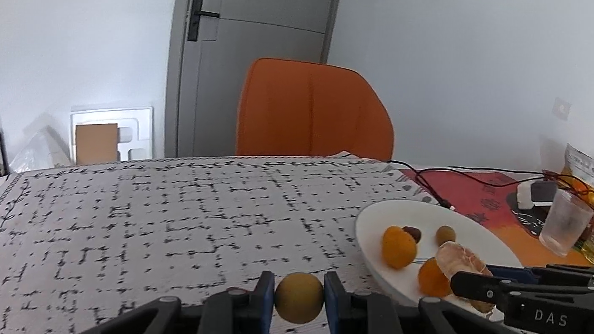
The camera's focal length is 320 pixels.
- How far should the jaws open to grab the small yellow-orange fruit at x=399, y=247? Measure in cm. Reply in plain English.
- To grasp the small yellow-orange fruit at x=399, y=247, the gripper must open about 3.9 cm.
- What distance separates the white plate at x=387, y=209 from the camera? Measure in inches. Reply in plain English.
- Looking through the camera, the white plate at x=387, y=209 is about 14.6 in away.
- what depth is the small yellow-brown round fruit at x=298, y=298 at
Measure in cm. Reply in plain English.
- The z-distance from the camera to the small yellow-brown round fruit at x=298, y=298 is 12.7 cm.
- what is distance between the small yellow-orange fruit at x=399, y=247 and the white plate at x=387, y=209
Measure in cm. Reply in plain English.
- Straight-line distance, the small yellow-orange fruit at x=399, y=247 to the white plate at x=387, y=209: 7.6 cm.
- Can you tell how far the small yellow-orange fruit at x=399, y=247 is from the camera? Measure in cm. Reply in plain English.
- The small yellow-orange fruit at x=399, y=247 is at a depth of 30.4 cm.
